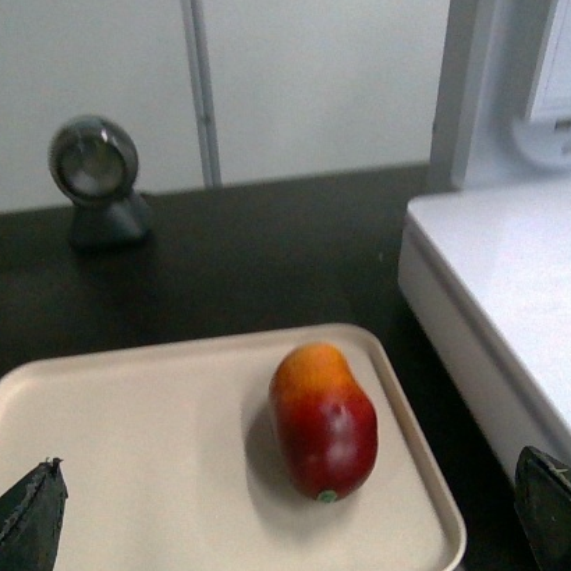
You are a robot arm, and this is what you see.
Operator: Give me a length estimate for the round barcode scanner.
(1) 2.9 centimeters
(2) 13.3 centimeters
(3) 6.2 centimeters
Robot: (2) 13.3 centimeters
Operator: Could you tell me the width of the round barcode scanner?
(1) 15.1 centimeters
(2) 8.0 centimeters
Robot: (2) 8.0 centimeters
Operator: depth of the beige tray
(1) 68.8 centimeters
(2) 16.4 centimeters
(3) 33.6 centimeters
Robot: (3) 33.6 centimeters
